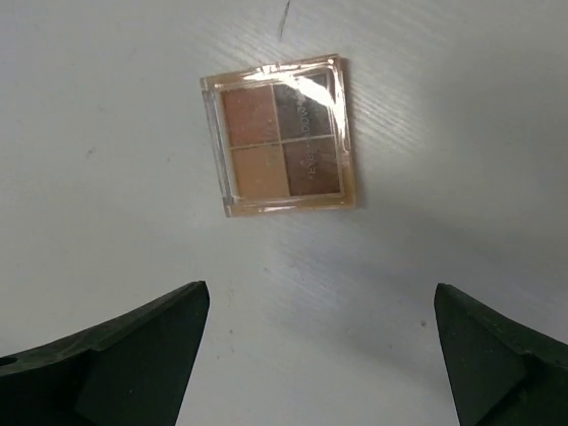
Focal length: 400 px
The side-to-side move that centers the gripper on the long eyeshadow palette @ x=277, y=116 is 2.2 centimeters to the left.
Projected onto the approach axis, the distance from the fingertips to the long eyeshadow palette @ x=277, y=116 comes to 8.5 centimeters.
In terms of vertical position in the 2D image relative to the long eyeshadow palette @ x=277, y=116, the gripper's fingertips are further down.
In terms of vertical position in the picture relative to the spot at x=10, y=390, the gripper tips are further up.
